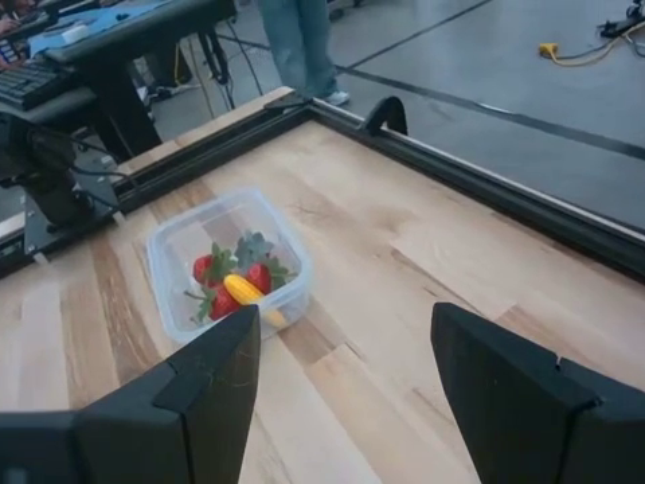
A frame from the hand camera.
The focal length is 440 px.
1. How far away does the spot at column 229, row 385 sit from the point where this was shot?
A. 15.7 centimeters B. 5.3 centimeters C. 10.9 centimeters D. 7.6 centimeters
D.
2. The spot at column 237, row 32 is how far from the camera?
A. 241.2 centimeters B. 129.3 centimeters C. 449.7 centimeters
C.
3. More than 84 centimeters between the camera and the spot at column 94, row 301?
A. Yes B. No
B.
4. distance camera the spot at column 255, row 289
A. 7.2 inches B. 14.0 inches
B.
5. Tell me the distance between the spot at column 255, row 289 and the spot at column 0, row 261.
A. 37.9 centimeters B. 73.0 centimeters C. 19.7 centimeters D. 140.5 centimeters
A.
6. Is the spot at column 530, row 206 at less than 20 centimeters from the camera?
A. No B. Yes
A.
